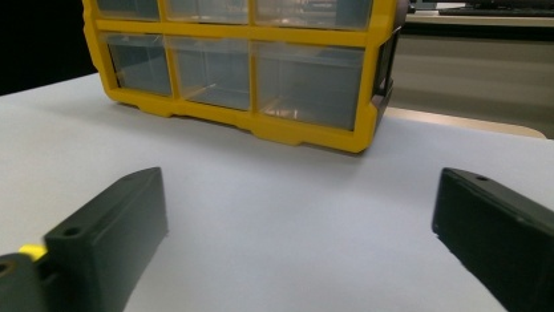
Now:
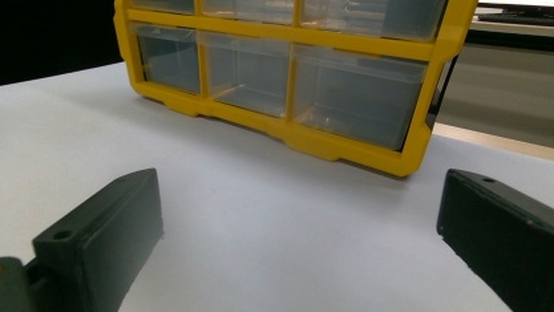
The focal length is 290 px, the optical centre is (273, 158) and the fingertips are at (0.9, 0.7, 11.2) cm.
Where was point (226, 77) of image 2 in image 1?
[196, 79]
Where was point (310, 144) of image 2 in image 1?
[275, 131]
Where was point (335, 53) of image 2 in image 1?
[288, 47]
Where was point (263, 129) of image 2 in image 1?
[232, 122]
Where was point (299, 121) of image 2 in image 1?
[264, 112]
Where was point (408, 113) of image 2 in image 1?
[355, 95]
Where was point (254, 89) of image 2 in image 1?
[224, 88]
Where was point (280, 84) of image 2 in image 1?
[245, 80]
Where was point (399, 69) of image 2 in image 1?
[343, 56]
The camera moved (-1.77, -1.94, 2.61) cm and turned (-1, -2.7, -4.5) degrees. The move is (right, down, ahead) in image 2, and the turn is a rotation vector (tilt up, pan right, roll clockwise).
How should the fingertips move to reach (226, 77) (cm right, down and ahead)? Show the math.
Same point in image 1: (196, 79)
Lens distortion: small, but the point shifts too little to triangulate reliably
Depth ≈ 33.6 cm
Right of the camera = (x − centre x) × depth / focal length = (226 − 273) × 33.6 / 290 = -5.4 cm
Down from the camera = (y − centre y) × depth / focal length = (77 − 158) × 33.6 / 290 = -9.4 cm
From the fingertips = (right, down, depth) − fingertips = (-5.4, -9.4, 33.6) − (0.9, 0.7, 11.2) = (-6.3, -10.1, 22.4) cm
Would the fingertips close on that exact spot? no
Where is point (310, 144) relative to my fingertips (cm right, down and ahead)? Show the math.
Same point in image 1: (275, 131)
Lens distortion: small
With the camera's turn undone = (275, 131) rotated by (1, 2.7, 4.5) degrees = (291, 127)
Shift in x = 291 − 310 = -19 px
Pixels from centre = 291 − 273 = 18 px
Depth = (focal length × move right − pixels from centre × move ahead) / shift = (290 × (-1.77) − 18 × 2.61) / (-19) = (-513.3 − 46.98) / (-19) = -560.28 / (-19) = 29.5 cm
Right of the camera = (x − centre x) × depth / focal length = (310 − 273) × 29.5 / 290 = 3.8 cm
Down from the camera = (y − centre y) × depth / focal length = (144 − 158) × 29.5 / 290 = -1.4 cm
From the fingertips = (right, down, depth) − fingertips = (3.8, -1.4, 29.5) − (0.9, 0.7, 11.2) = (2.9, -2.1, 18.3) cm
Would the fingertips close on that exact spot? no
